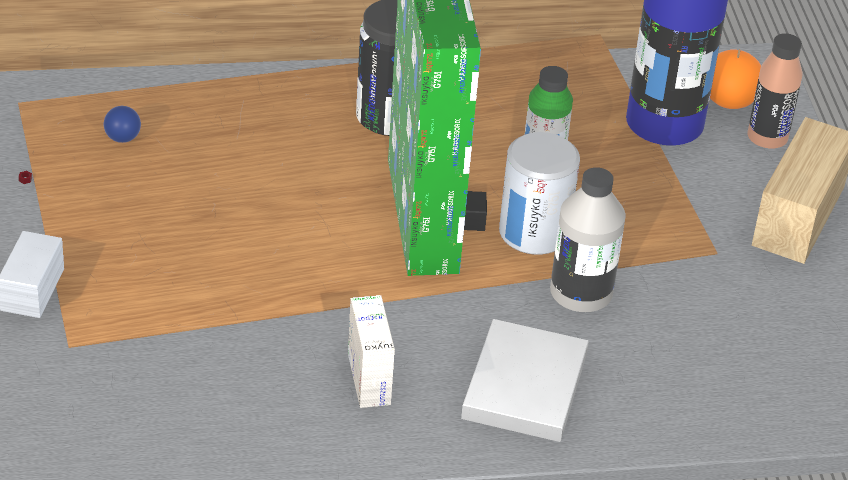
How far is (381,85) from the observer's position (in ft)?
7.601

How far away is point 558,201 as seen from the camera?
2190mm

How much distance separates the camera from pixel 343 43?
2787 millimetres

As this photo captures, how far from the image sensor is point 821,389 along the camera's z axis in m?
2.121

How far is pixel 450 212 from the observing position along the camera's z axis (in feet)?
7.058

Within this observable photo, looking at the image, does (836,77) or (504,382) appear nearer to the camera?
(504,382)

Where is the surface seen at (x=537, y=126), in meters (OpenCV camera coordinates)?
(0.122, -0.122, 2.319)

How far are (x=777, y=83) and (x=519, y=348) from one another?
0.458 meters

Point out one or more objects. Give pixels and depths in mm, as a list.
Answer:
- bottle (776, 93): 2343 mm
- box (370, 351): 2016 mm

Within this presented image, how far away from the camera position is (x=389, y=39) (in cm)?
227.8

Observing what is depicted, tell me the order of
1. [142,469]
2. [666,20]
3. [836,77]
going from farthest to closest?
1. [836,77]
2. [666,20]
3. [142,469]

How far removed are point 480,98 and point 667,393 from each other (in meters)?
0.479

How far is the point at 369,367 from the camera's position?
79.92 inches

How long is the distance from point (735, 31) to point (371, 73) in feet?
4.831

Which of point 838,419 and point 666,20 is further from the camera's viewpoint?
point 666,20

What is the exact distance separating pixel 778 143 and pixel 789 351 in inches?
12.64

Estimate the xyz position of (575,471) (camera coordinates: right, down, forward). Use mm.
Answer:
(142, 217, 2023)

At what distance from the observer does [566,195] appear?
2.192 metres
